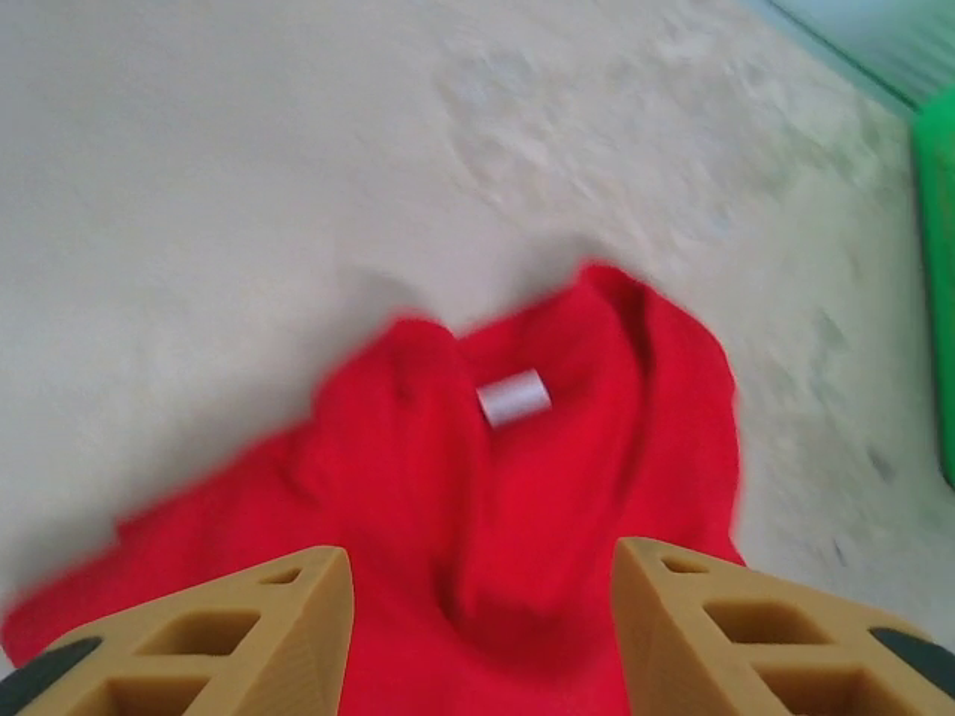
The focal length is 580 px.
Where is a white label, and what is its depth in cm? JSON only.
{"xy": [515, 396], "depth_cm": 23.0}
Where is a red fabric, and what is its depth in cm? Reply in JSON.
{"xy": [479, 530], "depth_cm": 20.3}
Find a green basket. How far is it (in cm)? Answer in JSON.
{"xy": [930, 134], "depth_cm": 42.3}
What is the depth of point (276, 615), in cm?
6.9
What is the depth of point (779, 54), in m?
0.379
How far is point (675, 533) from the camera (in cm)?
24.4
